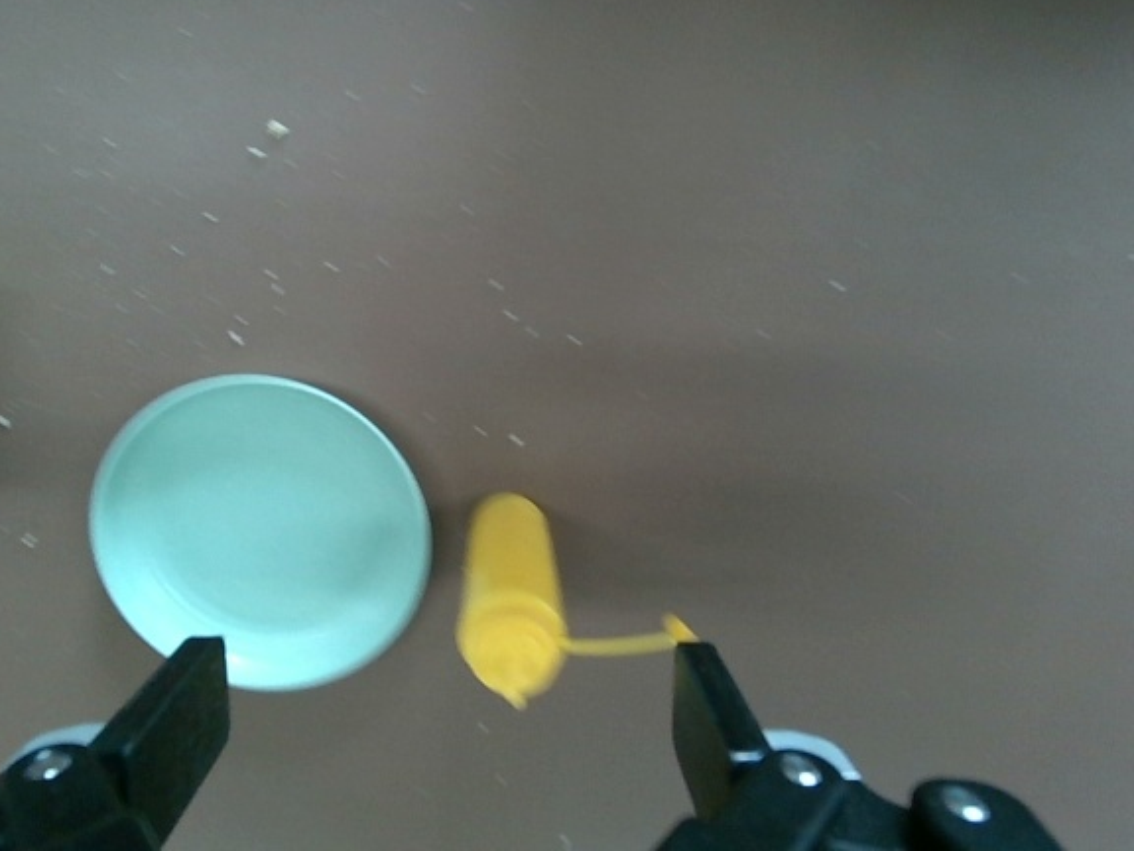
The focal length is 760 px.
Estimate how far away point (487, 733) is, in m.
0.515
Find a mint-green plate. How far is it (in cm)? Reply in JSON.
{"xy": [256, 517], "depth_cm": 47.2}
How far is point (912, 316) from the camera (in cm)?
46.4
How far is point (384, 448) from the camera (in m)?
0.448
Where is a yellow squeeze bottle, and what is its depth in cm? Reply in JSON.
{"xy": [514, 643], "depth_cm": 33.2}
